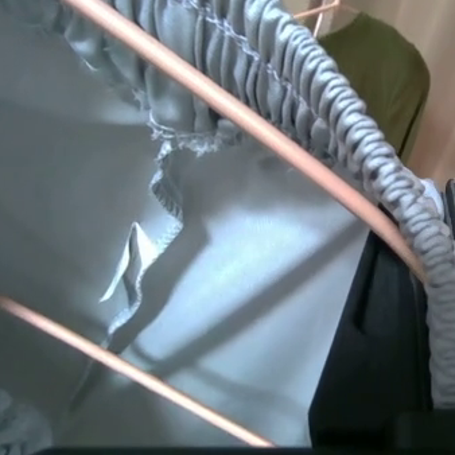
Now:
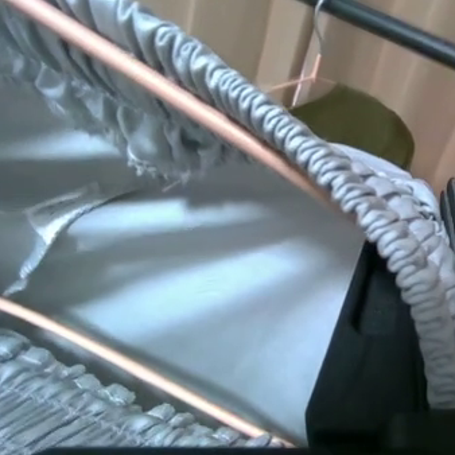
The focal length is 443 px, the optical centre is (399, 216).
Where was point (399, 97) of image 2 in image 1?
[427, 30]
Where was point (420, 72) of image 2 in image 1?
out of view
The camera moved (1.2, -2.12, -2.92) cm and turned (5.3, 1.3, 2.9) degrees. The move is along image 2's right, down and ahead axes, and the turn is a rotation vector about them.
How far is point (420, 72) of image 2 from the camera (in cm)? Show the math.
Match in image 1: out of view, so can't triangulate
Estimated depth ≈ 58.3 cm
